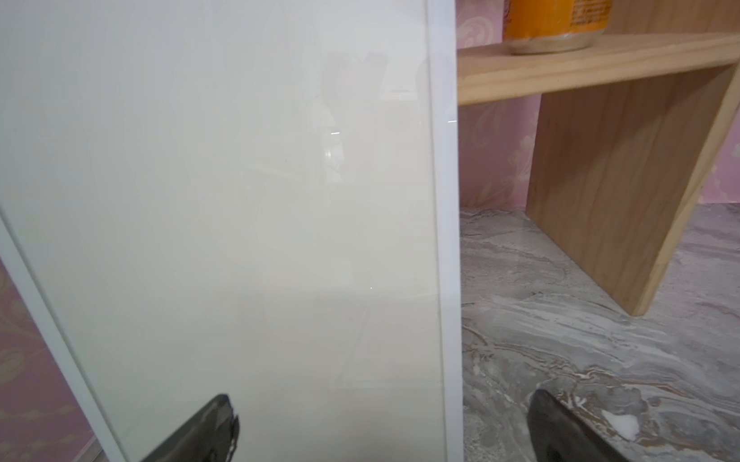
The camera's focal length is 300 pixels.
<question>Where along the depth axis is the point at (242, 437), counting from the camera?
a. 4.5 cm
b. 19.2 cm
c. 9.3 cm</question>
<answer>b</answer>
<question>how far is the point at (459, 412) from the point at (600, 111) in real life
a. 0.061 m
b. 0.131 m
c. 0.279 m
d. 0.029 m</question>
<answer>c</answer>
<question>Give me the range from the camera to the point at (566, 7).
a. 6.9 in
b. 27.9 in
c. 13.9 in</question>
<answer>a</answer>
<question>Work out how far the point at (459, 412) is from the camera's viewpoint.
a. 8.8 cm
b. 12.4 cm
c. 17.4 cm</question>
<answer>c</answer>
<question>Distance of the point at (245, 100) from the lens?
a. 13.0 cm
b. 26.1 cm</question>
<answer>a</answer>
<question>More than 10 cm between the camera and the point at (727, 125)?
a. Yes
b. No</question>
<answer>a</answer>
